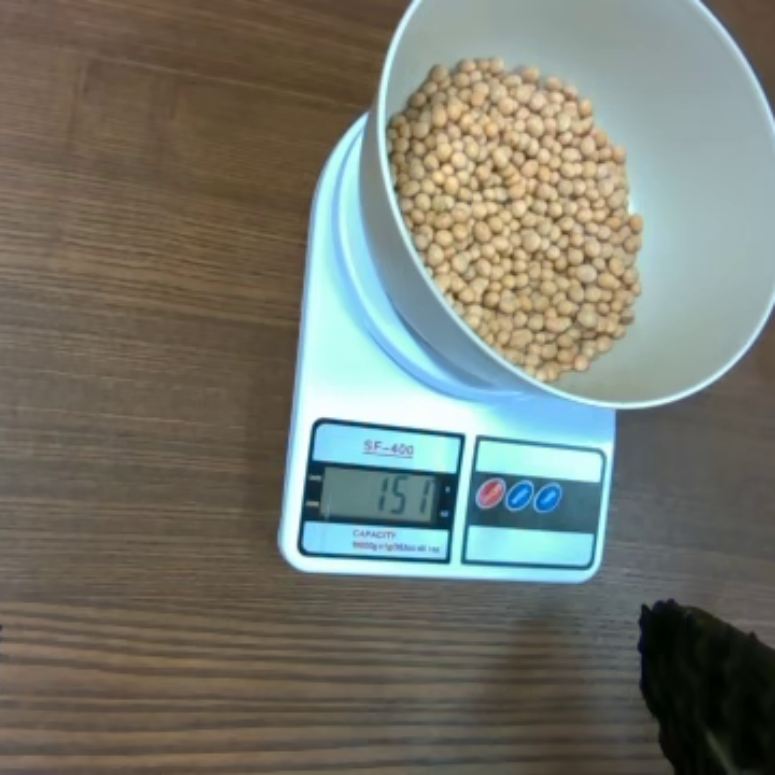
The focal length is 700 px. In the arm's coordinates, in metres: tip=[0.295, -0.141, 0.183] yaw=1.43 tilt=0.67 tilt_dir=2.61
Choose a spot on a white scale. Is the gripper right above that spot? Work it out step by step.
White scale: at (446, 466)
Going straight down, the gripper lands at: (191, 543)
Error right in the image ≈ 0.103 m
Error up in the image ≈ 0.033 m
Image right, in the arm's axes = (cos(yaw), sin(yaw)) = (cos(1.43), sin(1.43)) = (0.140, 0.990)
Image up, in the arm's axes = (-sin(yaw), cos(yaw)) = (-0.990, 0.140)
Move = error right × image right + error up × image up = 0.103 × (0.140, 0.990) + 0.033 × (-0.990, 0.140) = (-0.018, 0.107) m
Goal = tip + move = (0.295, -0.141) + (-0.018, 0.107) = (0.277, -0.034) m
Length of the move = √((-0.018)² + 0.107²) = 0.109 m
Lined up (within 0.02 m)? 0.109 ≥ 0.02, so no
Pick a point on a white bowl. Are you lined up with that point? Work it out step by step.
White bowl: at (646, 54)
Going straight down, the gripper lands at: (191, 543)
Error right in the image ≈ 0.162 m
Error up in the image ≈ 0.195 m
Image right, in the arm's axes = (cos(yaw), sin(yaw)) = (cos(1.43), sin(1.43)) = (0.140, 0.990)
Image up, in the arm's axes = (-sin(yaw), cos(yaw)) = (-0.990, 0.140)
Move = error right × image right + error up × image up = 0.162 × (0.140, 0.990) + 0.195 × (-0.990, 0.140) = (-0.170, 0.188) m
Goal = tip + move = (0.295, -0.141) + (-0.170, 0.188) = (0.125, 0.047) m
Length of the move = √((-0.170)² + 0.188²) = 0.253 m
Lined up (within 0.02 m)? 0.253 ≥ 0.02, so no
